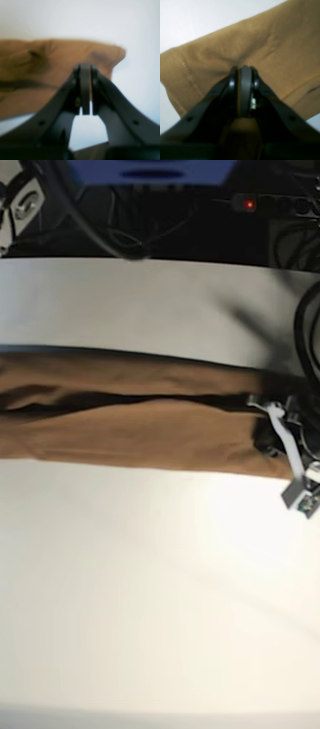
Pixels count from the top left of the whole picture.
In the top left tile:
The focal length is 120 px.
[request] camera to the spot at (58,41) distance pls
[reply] 0.226 m.
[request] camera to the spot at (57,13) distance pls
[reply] 0.217 m.
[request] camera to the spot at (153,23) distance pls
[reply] 0.289 m.
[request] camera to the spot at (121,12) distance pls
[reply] 0.256 m.
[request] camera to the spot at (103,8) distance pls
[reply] 0.243 m.
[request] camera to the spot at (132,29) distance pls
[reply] 0.271 m.
